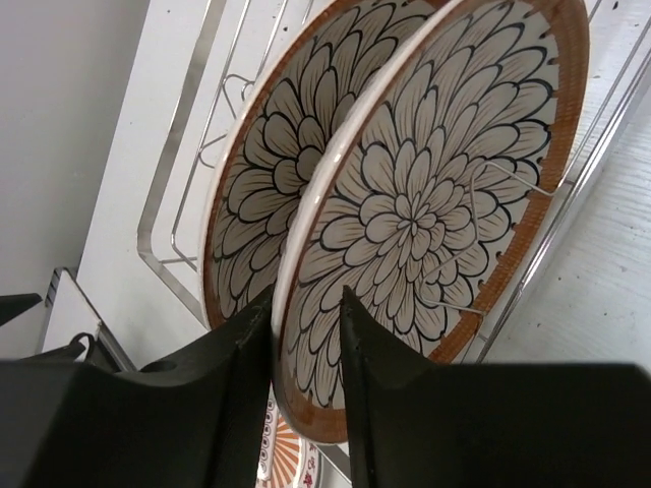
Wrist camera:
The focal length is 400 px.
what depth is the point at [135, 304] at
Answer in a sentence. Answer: Its depth is about 23.0 inches.
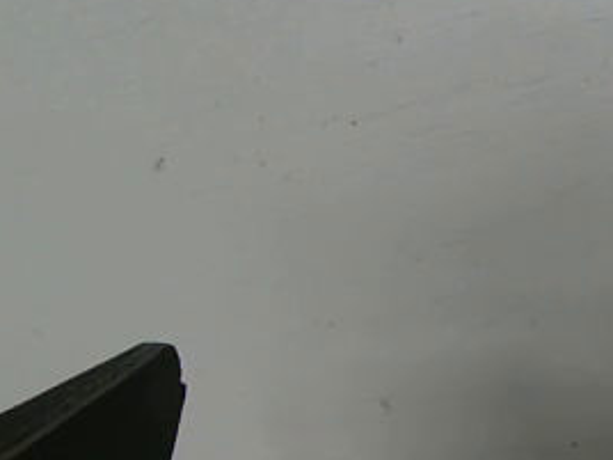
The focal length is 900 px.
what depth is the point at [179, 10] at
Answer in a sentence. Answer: Its depth is about 11.1 inches.
